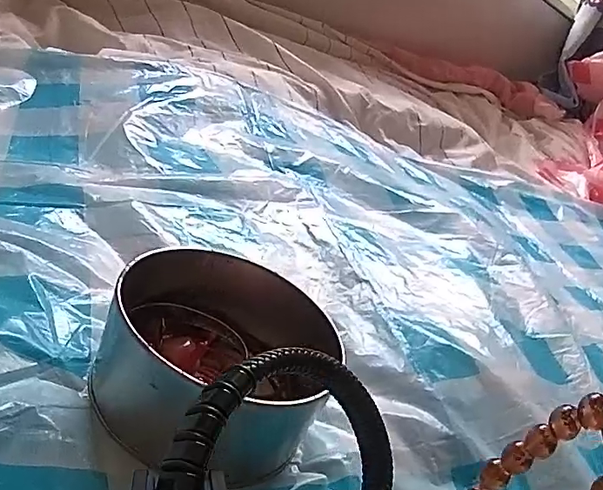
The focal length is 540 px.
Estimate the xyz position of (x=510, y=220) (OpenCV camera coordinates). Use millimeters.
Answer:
(278, -42, 676)

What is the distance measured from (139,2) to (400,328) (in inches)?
29.35

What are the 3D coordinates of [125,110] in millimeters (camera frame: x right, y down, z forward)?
(-152, -127, 459)

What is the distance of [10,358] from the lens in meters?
0.183

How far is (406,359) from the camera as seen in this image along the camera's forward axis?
293 millimetres

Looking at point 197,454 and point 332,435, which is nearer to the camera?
point 197,454

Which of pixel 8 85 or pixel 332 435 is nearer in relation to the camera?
pixel 332 435

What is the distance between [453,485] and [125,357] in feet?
0.551

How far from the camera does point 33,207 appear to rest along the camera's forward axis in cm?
29.0

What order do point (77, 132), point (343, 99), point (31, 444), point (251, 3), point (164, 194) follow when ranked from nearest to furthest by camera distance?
1. point (31, 444)
2. point (164, 194)
3. point (77, 132)
4. point (343, 99)
5. point (251, 3)

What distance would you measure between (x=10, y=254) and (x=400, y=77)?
3.235 feet

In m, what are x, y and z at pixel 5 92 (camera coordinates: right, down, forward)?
(-0.260, -0.154, 0.430)

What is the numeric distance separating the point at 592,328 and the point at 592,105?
0.970 meters

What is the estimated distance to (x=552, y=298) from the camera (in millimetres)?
468

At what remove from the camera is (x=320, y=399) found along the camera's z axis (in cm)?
19.3

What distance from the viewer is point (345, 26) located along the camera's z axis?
3.606ft

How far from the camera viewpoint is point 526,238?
64.1cm

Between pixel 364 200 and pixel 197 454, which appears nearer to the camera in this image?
pixel 197 454

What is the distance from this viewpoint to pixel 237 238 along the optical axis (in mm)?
348

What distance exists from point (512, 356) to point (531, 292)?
0.123 m

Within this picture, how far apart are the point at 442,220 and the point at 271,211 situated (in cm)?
19.2

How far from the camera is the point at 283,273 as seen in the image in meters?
0.336

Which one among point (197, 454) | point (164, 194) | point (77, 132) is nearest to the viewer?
point (197, 454)
